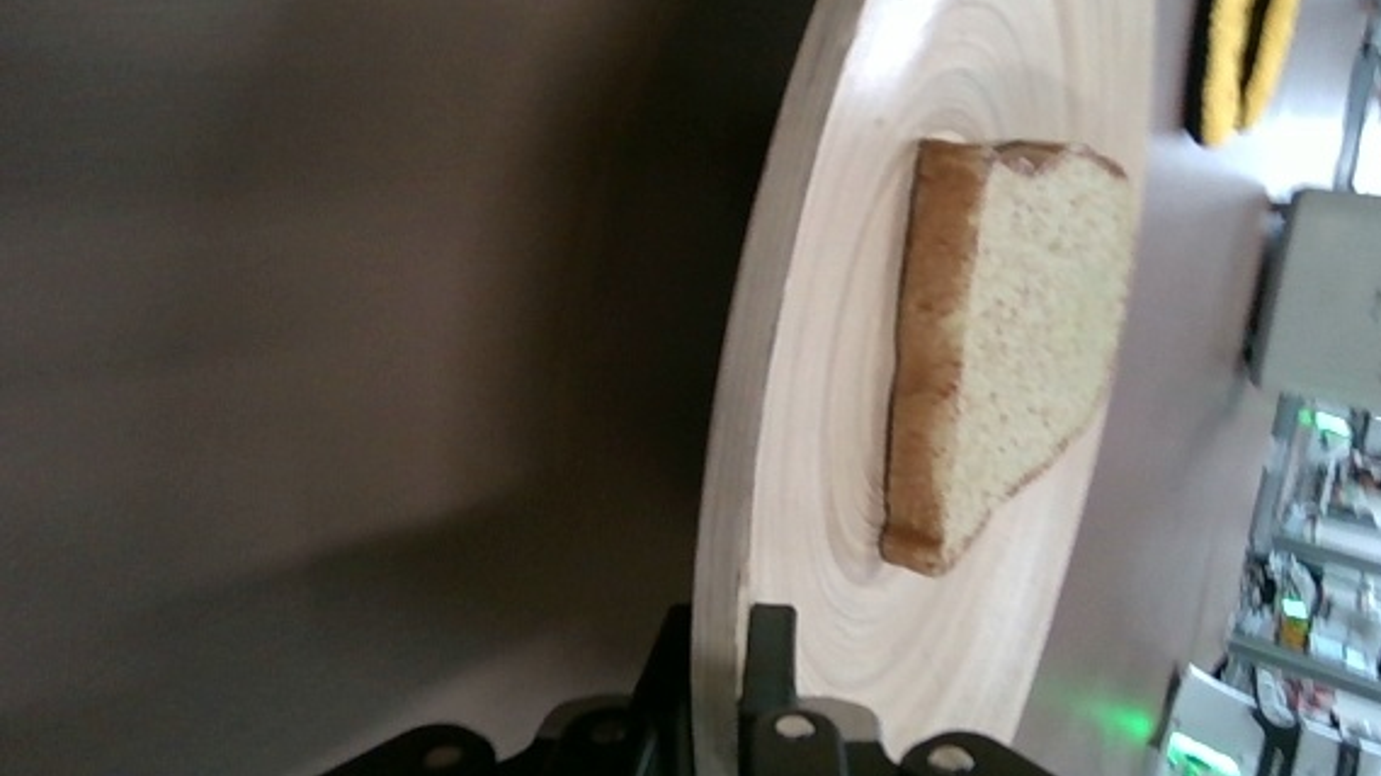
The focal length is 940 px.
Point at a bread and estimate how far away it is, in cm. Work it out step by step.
Location: (1008, 343)
Endpoints: (986, 521), (1031, 141)
Size in the image = √((1031 - 986)² + (521 - 141)²) = 383 px
Actual size ≈ 10.6 cm
Distance = focal length × actual size / size in the image = 940 × 10.6 / 383 = 26.0 cm
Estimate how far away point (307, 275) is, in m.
0.13
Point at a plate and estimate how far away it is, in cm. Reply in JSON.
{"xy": [972, 40], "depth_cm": 23.4}
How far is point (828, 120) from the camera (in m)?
0.13
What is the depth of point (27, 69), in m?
0.10
